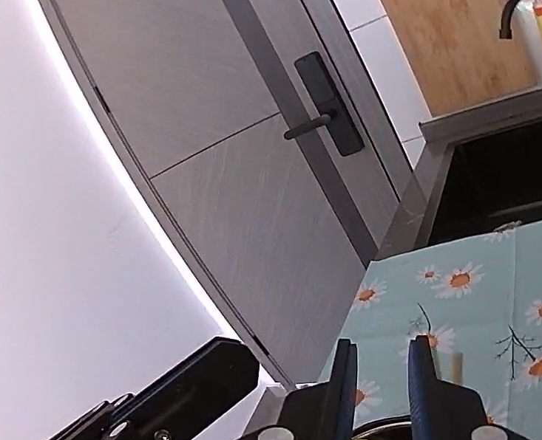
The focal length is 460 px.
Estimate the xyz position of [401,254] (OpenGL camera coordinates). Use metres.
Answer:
(0.192, -0.051, -0.649)

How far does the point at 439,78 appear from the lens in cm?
91.7

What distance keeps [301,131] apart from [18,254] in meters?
0.935

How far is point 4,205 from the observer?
1246 mm

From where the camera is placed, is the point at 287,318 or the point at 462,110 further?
the point at 287,318

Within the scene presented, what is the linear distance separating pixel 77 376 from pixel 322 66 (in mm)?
1163

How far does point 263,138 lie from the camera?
4.154 feet

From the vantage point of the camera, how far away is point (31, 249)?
4.236ft

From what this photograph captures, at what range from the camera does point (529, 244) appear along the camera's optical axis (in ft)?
1.618

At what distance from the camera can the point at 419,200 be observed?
77.1 cm

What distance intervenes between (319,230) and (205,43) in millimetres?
639

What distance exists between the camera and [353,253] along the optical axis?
134.0cm

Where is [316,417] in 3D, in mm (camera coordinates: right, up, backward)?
(8, -41, -87)

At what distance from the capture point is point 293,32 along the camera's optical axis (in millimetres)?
1060

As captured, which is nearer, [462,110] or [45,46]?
[462,110]

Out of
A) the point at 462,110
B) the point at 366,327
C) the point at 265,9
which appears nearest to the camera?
the point at 366,327

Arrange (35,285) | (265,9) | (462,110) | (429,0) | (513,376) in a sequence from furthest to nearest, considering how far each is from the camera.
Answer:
1. (35,285)
2. (265,9)
3. (462,110)
4. (429,0)
5. (513,376)

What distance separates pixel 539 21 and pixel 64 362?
155.4cm

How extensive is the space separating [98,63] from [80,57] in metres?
0.097

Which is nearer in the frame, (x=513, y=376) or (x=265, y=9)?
(x=513, y=376)

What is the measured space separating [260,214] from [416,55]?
699 millimetres

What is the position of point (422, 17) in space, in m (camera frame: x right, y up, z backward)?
(0.302, 0.440, -0.864)

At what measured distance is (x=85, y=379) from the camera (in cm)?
131.5
